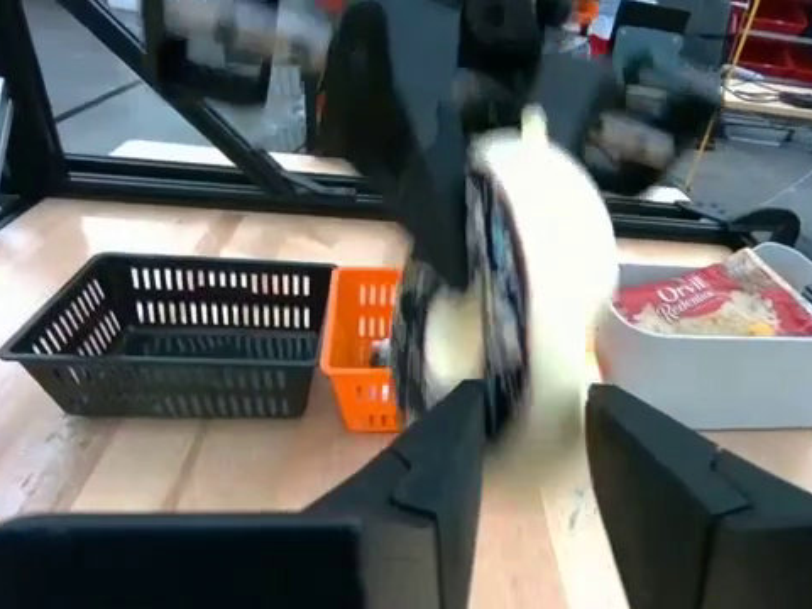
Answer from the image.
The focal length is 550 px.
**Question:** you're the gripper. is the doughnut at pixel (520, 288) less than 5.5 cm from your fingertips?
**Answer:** yes

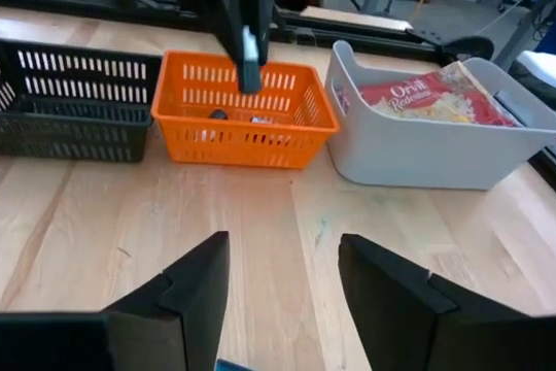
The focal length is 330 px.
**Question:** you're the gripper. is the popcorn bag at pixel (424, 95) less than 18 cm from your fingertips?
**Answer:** no

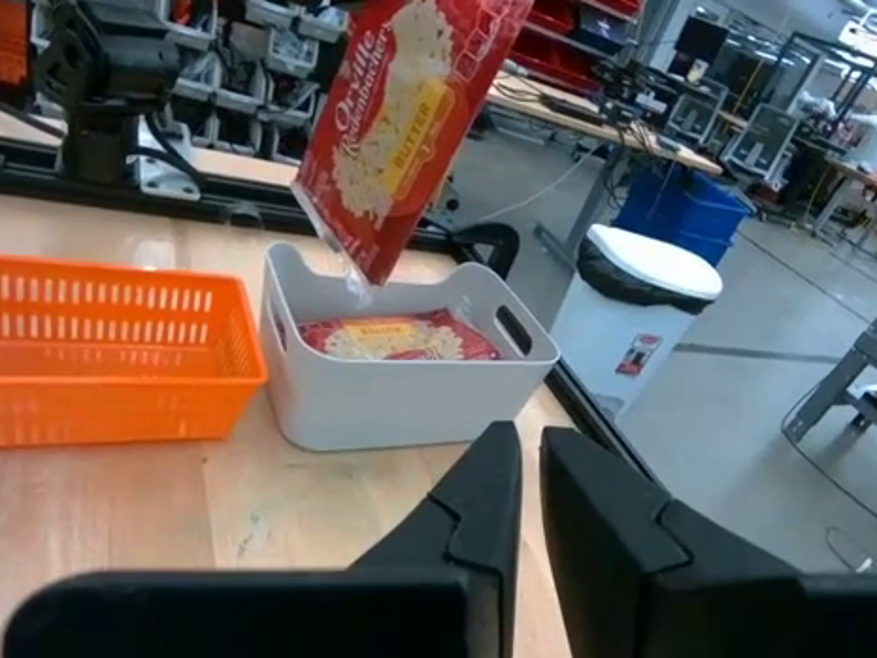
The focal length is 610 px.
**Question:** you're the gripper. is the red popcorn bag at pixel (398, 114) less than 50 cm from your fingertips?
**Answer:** yes

